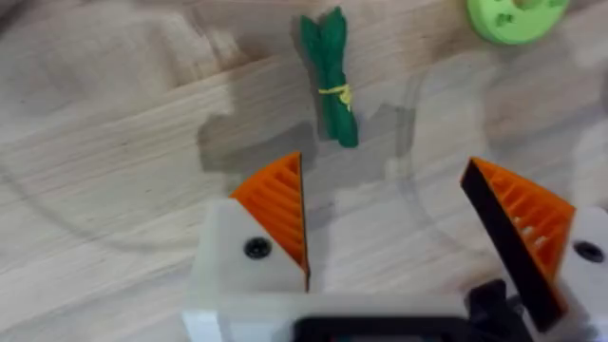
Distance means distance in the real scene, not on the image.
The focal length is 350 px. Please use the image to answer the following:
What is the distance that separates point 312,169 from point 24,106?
0.218 meters

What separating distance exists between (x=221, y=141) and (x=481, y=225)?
0.277 metres

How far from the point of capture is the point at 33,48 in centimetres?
23.7

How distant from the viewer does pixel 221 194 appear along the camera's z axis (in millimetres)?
293

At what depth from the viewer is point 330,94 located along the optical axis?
0.280 metres

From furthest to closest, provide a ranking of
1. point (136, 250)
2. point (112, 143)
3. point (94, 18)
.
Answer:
point (136, 250) → point (112, 143) → point (94, 18)

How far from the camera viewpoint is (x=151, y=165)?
274 mm

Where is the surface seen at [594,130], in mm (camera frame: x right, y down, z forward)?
(305, -46, 360)

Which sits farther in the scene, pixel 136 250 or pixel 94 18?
pixel 136 250

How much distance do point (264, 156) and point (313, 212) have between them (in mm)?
69

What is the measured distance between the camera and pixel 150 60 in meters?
0.255

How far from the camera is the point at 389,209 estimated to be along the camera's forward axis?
33.2cm

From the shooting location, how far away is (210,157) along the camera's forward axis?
283 millimetres

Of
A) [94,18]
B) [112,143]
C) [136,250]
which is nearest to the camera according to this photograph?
[94,18]

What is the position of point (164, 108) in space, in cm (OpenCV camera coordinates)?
(-10.5, -5.1, 26.5)

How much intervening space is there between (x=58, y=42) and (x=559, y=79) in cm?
42.9

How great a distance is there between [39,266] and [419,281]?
348mm

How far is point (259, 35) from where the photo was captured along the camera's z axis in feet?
0.876

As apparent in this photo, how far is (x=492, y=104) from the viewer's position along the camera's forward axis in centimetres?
32.7

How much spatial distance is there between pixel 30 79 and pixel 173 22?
4.16 inches

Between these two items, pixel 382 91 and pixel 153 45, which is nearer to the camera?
pixel 153 45

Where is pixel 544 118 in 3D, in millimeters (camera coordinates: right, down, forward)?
(242, -56, 343)

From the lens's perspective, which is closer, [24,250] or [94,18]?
[94,18]
